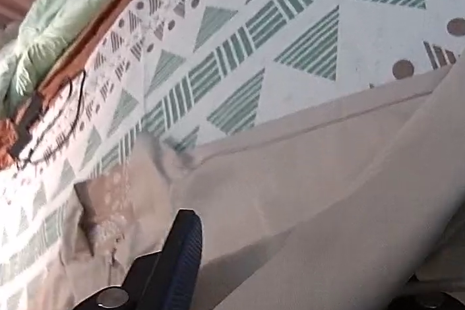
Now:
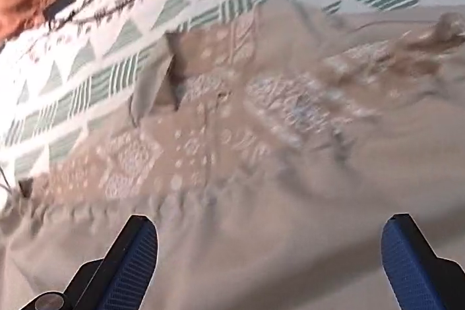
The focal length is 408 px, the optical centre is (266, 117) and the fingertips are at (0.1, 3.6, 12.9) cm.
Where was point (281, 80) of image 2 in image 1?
[153, 224]
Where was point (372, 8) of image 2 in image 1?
[221, 132]
